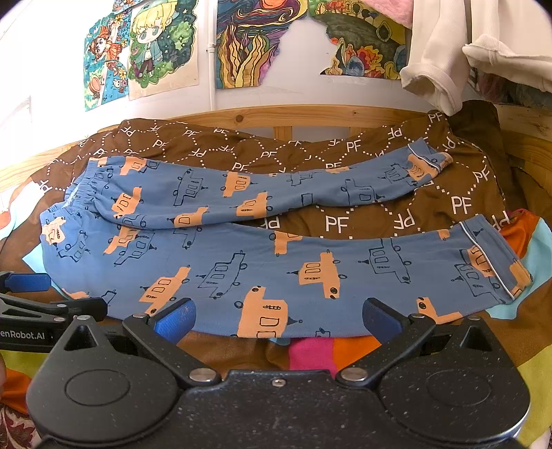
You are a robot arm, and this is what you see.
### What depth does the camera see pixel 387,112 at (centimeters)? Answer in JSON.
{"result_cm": 53.5}

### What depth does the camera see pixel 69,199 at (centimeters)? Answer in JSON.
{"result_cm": 33.6}

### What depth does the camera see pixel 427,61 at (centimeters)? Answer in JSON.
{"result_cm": 28.6}

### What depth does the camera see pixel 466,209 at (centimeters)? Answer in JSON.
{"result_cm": 27.7}

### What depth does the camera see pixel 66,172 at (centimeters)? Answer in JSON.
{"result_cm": 37.1}

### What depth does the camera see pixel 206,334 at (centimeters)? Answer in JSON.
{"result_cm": 20.8}

